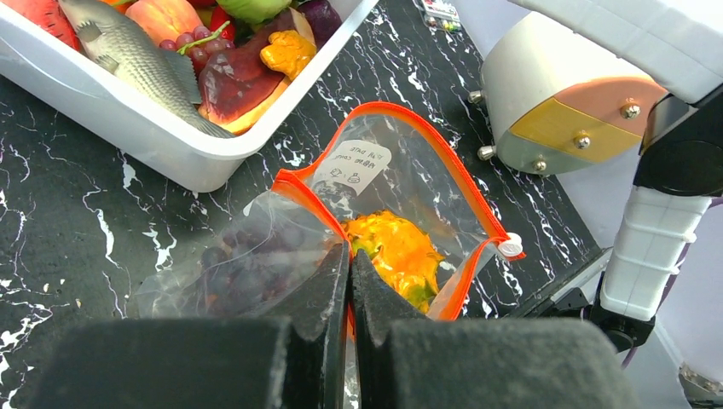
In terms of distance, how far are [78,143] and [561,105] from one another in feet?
1.934

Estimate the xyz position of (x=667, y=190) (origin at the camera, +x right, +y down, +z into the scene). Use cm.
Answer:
(27.8, -1.6, 32.4)

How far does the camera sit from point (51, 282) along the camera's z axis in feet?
1.055

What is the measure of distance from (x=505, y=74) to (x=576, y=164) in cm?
20.5

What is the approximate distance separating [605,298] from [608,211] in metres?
0.362

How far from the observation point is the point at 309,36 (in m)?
0.492

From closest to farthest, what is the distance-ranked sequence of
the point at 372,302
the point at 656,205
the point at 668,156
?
the point at 372,302 → the point at 668,156 → the point at 656,205

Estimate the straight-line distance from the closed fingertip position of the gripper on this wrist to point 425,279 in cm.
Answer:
13.3

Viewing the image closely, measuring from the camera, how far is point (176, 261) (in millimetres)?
374

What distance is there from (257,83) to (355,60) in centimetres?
26.8

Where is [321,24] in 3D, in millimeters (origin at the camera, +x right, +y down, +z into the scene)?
(-48, -268, 534)

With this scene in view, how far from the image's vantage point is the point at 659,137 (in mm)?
302

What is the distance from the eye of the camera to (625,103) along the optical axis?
1.655ft

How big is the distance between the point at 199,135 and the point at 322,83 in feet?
1.036

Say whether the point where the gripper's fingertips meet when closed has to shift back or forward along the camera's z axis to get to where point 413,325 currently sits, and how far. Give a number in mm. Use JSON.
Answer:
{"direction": "back", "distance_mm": 115}

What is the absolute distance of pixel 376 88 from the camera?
60.9cm

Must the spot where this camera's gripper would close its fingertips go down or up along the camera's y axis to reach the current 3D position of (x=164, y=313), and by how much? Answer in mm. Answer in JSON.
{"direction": "down", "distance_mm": 82}

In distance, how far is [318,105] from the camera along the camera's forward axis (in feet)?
1.767

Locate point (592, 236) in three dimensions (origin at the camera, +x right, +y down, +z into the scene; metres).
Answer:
(0.493, 0.059, 0.759)

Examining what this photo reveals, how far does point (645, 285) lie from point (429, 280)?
310mm

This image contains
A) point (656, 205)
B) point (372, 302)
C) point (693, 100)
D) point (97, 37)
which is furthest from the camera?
point (656, 205)

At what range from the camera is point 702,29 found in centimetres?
25.9

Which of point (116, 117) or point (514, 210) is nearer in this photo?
point (116, 117)

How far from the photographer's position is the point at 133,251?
359 mm

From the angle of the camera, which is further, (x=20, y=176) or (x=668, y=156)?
(x=20, y=176)

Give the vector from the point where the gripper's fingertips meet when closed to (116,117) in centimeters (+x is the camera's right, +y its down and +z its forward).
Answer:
(-20.5, -9.8, 16.7)

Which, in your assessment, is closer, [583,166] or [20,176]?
[20,176]
